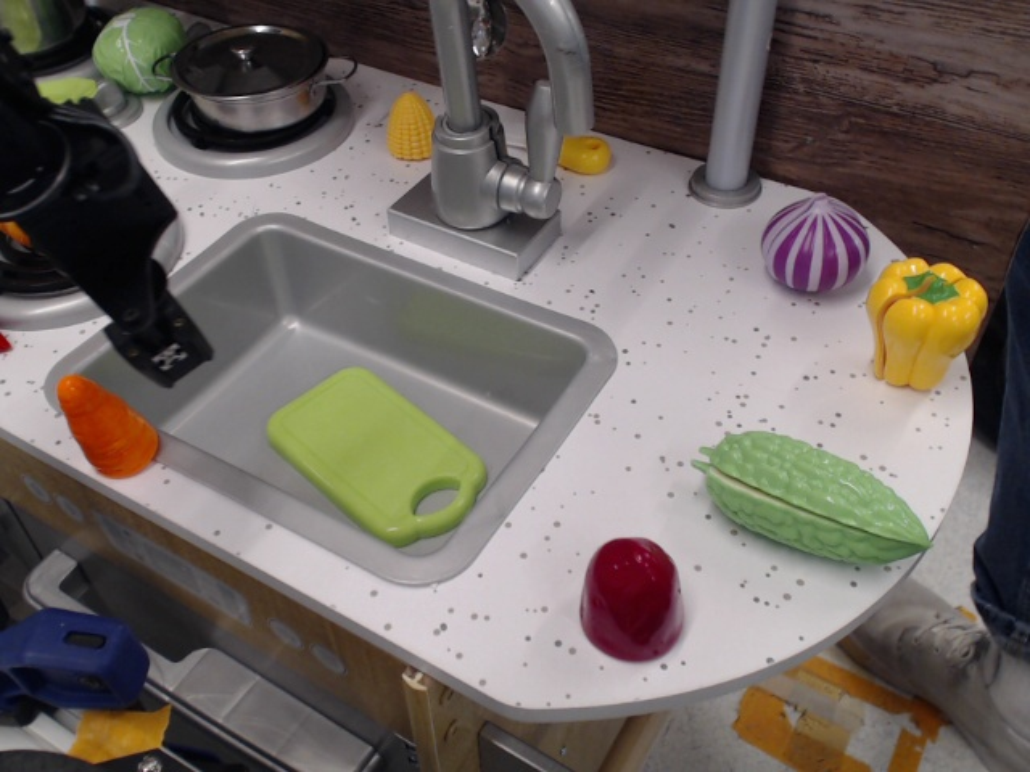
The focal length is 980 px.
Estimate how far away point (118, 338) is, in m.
0.365
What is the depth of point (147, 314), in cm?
35.0
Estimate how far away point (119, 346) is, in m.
0.363
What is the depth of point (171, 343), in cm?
36.5
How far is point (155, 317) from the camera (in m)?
0.364
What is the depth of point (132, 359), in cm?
37.2
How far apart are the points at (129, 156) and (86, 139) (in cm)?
1.5
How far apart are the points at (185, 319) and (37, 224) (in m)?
0.062
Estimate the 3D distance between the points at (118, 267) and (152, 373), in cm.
4.7
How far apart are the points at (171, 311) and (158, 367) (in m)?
0.039
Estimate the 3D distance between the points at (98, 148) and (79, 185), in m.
0.015
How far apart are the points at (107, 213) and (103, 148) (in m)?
0.028
